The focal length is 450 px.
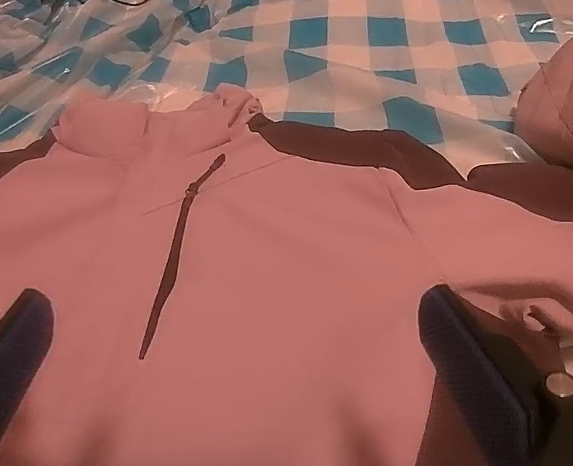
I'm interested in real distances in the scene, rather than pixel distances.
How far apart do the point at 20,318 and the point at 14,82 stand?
20.68 inches

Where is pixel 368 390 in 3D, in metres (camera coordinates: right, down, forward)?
(0.040, 0.075, 0.204)

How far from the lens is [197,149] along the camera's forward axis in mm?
373

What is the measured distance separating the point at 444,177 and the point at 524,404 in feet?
0.98

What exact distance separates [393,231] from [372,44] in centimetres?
37.1

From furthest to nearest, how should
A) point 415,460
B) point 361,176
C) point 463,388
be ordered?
1. point 361,176
2. point 415,460
3. point 463,388

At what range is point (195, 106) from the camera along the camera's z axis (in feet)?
1.45

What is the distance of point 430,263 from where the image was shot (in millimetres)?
255

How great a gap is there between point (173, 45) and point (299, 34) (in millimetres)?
186

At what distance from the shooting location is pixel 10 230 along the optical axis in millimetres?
305

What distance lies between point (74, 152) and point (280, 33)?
1.133 feet

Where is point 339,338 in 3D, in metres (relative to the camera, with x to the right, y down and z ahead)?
(0.028, 0.055, 0.231)

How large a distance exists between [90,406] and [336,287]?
0.498 ft

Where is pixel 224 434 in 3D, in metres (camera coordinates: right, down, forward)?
(-0.027, 0.096, 0.197)

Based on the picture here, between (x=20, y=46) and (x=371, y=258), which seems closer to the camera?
(x=371, y=258)

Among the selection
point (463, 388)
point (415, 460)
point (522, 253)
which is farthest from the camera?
point (522, 253)

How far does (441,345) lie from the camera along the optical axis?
0.345 feet

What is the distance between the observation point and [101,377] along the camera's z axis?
0.23 m

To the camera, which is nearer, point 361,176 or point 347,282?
point 347,282

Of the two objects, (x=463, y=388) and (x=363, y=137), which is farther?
(x=363, y=137)

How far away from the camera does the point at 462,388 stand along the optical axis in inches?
3.64

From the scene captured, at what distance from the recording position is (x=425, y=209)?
285 mm

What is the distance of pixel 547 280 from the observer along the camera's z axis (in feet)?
0.66
